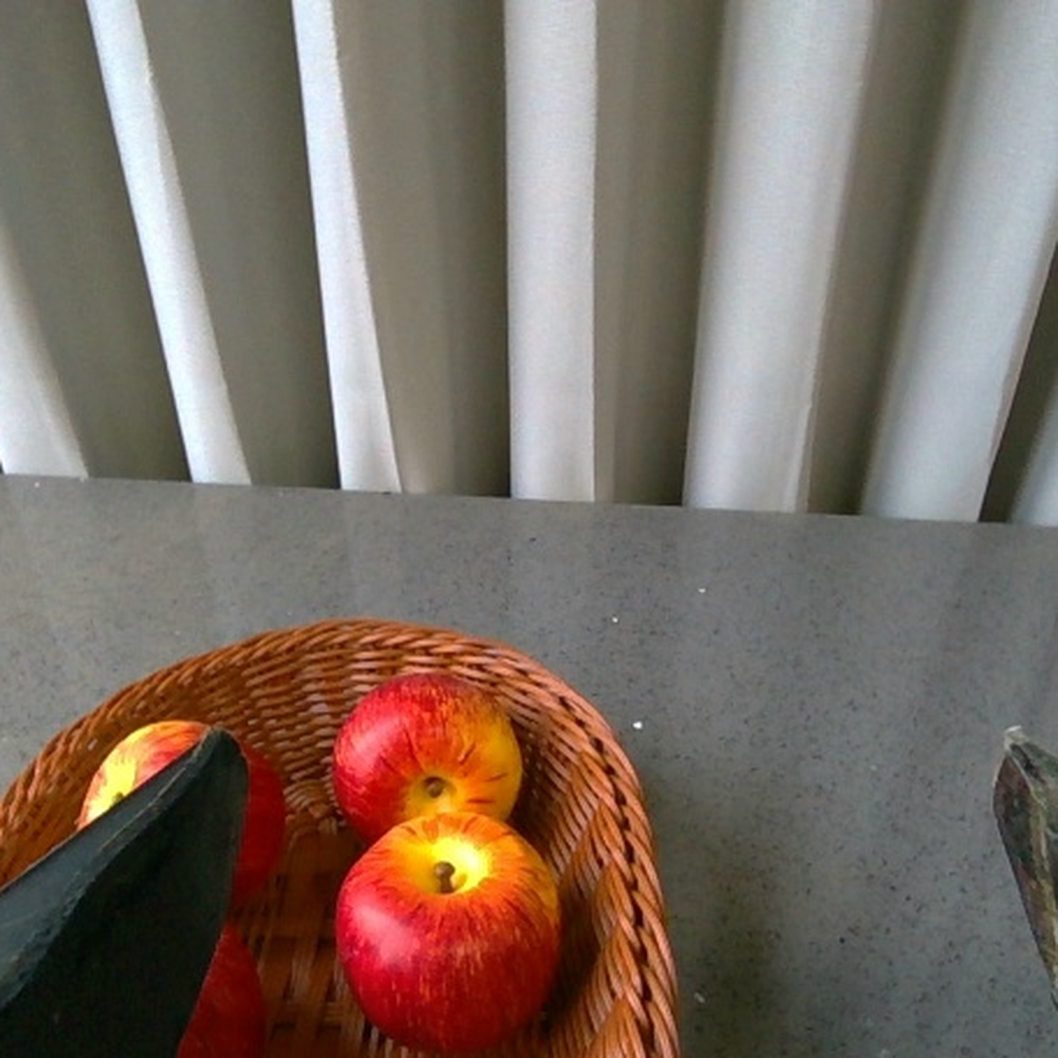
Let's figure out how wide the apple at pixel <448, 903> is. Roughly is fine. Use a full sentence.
The breadth of the apple at pixel <448, 903> is about 68 mm.
